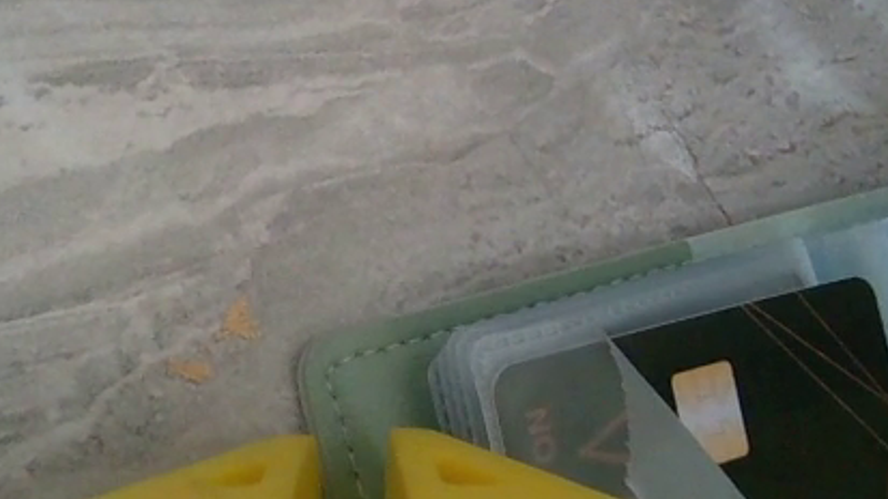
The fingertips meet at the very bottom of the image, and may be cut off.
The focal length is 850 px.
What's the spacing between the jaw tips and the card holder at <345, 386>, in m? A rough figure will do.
0.01
